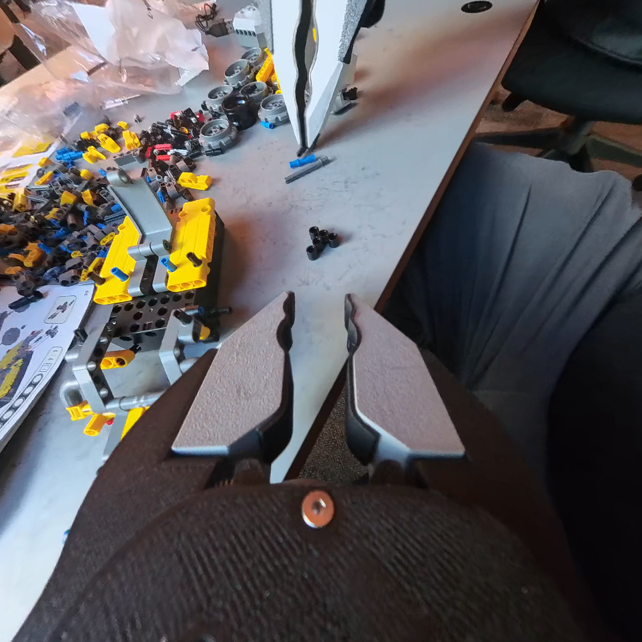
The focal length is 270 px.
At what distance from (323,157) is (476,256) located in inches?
6.66

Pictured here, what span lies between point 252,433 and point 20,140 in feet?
1.575

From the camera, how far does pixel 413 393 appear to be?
7.7cm

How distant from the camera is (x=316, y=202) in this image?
221 millimetres

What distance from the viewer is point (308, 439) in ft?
0.475

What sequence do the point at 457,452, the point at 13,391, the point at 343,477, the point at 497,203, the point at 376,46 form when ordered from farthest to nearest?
the point at 343,477 → the point at 376,46 → the point at 497,203 → the point at 13,391 → the point at 457,452

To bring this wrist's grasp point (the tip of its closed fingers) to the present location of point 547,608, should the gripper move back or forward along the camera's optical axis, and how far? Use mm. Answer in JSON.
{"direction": "back", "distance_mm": 113}

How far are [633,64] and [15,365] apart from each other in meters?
1.092

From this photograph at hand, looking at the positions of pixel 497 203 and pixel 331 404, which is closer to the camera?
pixel 331 404

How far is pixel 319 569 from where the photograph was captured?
0.043 meters

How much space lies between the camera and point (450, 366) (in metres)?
0.276

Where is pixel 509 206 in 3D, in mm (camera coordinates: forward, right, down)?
(251, 176, -107)

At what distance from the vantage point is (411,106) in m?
0.260

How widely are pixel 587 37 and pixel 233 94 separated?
0.803m

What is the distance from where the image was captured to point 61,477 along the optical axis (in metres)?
0.151

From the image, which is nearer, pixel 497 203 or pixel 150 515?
pixel 150 515

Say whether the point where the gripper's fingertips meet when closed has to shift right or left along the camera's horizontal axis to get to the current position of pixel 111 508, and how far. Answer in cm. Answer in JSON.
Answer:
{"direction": "left", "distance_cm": 4.1}

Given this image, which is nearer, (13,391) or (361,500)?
(361,500)

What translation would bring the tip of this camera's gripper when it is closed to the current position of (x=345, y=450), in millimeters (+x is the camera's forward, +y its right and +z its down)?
(589, 69, 372)

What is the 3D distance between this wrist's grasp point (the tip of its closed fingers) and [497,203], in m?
0.218

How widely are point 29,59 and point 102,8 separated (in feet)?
6.153

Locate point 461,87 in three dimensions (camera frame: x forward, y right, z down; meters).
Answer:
(0.261, 0.136, -0.226)

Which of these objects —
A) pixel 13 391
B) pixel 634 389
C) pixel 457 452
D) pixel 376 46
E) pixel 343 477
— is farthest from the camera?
pixel 343 477

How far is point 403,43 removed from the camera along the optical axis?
318 mm

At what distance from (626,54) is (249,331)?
3.151 feet

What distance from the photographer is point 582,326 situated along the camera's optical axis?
196 millimetres

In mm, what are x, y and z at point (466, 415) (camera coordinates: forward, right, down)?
(72, 39, 25)
